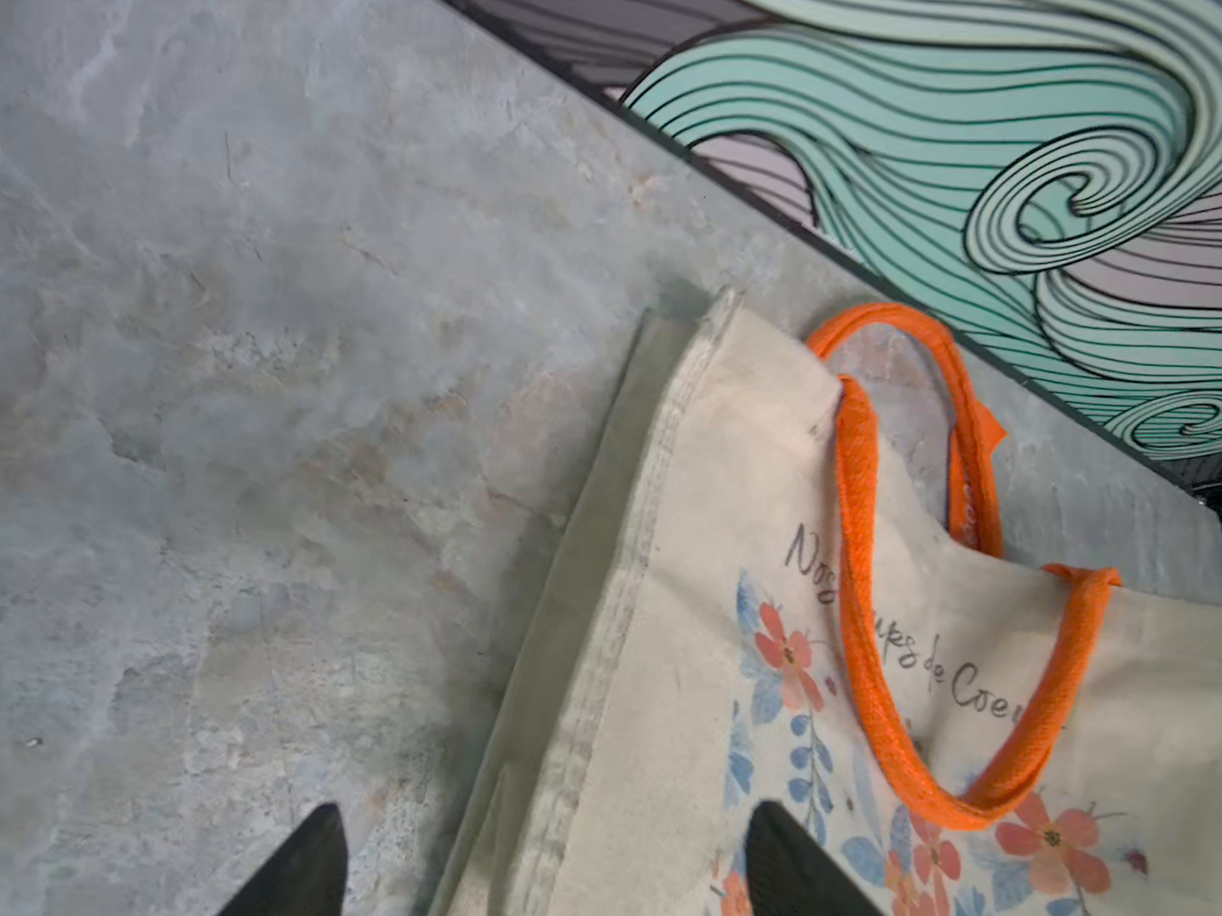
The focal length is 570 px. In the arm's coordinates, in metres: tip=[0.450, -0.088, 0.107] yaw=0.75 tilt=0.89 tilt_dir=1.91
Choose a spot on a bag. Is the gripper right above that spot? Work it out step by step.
Bag: at (670, 751)
Where the gripper would land: (407, 759)
Offset right in the picture ≈ 0.085 m
Offset up in the picture ≈ 0.000 m
Picture right, in the arm's axes = (cos(yaw), sin(yaw)) = (cos(0.75), sin(0.75)) = (0.732, 0.682)
Picture up, in the arm's axes = (-sin(yaw), cos(yaw)) = (-0.682, 0.732)
Move = offset right * picture right + offset up * picture up = 0.085 * (0.732, 0.682) + 0.000 * (-0.682, 0.732) = (0.062, 0.058) m
Target = tip + move = (0.450, -0.088) + (0.062, 0.058) = (0.512, -0.030) m
Length of the move = sqrt(0.062^2 + 0.058^2) = 0.085 m
Lined up (within 0.02 m)? 0.085 >= 0.02, so no
